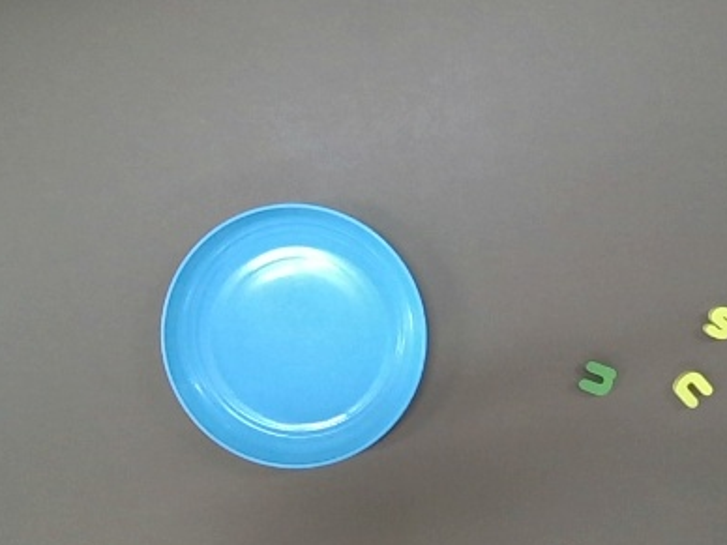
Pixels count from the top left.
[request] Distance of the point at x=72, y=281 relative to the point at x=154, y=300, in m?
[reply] Roughly 0.067 meters in a straight line.
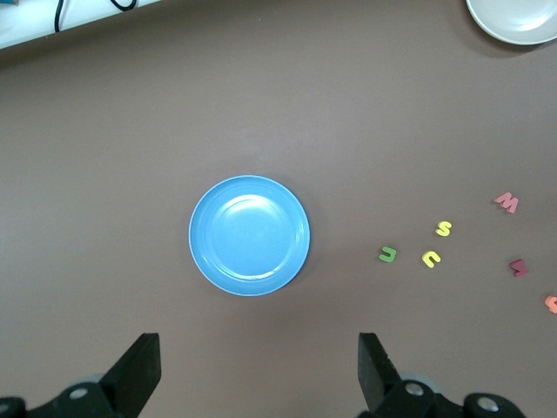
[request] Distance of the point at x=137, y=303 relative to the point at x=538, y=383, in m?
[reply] Roughly 0.698 meters in a straight line.
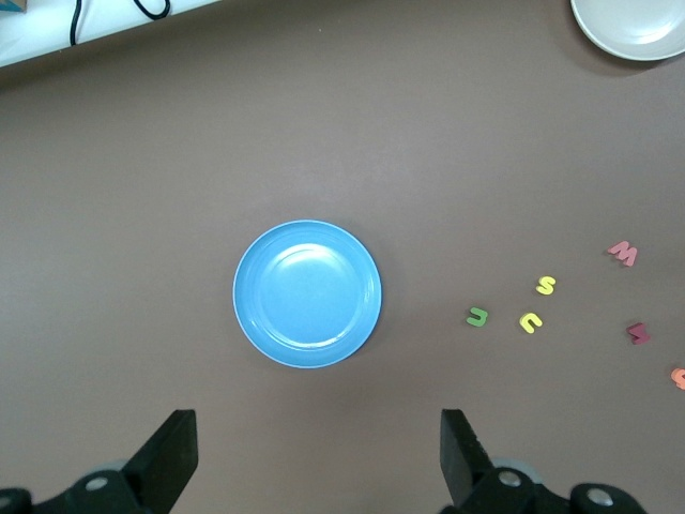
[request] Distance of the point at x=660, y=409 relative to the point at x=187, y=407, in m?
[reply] Roughly 0.655 meters in a straight line.
